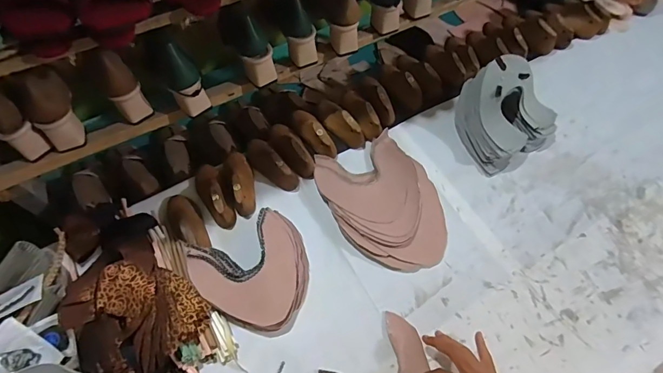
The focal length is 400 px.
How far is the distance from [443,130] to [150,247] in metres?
0.598

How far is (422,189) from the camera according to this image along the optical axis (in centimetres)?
71.0

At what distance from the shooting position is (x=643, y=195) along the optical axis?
735 mm

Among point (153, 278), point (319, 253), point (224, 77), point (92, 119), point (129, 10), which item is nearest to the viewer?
point (129, 10)

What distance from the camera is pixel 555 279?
0.667 m

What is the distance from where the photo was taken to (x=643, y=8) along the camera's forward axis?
0.941 m

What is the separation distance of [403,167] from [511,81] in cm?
24.7

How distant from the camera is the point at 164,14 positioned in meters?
0.556

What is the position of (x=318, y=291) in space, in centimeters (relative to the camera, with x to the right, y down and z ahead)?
(-2.1, 17.5, 66.4)

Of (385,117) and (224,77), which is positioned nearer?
(385,117)

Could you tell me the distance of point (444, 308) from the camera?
64.6 cm

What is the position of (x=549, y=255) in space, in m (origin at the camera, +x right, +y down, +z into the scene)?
(0.377, 0.120, 0.688)

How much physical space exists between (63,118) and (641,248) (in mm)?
989

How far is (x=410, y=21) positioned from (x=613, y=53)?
50.6 cm

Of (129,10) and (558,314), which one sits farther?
(558,314)

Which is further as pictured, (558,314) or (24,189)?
(24,189)

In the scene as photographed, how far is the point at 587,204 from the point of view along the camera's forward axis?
28.83 inches

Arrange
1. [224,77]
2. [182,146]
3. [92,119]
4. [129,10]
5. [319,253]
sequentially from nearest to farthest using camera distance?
[129,10] < [319,253] < [182,146] < [92,119] < [224,77]

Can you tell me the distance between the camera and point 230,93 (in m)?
0.749

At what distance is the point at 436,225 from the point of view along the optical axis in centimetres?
70.0

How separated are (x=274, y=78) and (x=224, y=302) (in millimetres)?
402

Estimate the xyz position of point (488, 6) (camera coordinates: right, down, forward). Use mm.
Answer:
(470, -539, 1193)

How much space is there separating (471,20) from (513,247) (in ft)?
2.598
